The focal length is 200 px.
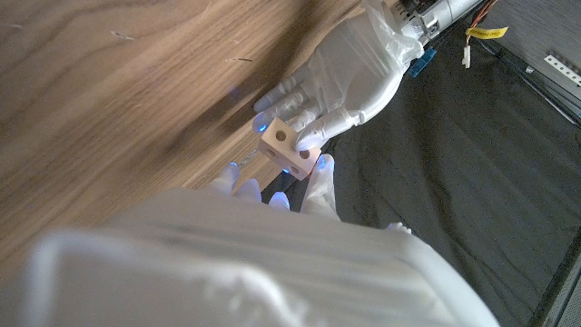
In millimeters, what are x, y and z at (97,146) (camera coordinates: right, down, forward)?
(-167, -19, 172)

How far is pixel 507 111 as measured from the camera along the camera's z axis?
30.59 inches

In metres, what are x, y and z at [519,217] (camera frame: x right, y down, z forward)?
(0.743, 0.144, 0.665)

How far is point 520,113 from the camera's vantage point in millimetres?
776

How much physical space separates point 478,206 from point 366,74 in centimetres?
74.2

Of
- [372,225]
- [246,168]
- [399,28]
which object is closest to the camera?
[399,28]

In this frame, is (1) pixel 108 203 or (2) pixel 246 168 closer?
(1) pixel 108 203

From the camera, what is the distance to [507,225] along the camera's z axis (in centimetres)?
65.6

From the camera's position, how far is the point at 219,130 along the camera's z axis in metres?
0.277

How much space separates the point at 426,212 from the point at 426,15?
62.2 centimetres

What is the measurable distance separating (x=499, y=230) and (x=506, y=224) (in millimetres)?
31

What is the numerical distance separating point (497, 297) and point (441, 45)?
876 millimetres

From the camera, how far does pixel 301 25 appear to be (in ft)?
0.855

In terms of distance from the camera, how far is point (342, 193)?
661 mm

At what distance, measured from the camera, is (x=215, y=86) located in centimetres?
22.3

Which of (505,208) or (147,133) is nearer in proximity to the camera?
(147,133)

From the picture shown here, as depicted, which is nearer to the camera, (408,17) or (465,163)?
(408,17)

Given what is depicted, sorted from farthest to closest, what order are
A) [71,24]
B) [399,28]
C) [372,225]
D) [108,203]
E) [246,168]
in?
[372,225]
[246,168]
[108,203]
[399,28]
[71,24]

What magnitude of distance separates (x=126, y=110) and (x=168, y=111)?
3.5 centimetres

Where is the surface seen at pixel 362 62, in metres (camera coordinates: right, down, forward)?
(0.071, -0.103, 0.207)

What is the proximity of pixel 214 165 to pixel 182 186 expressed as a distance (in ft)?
0.184

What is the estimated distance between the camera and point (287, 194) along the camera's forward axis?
0.646m

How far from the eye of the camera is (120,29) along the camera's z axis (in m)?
0.133
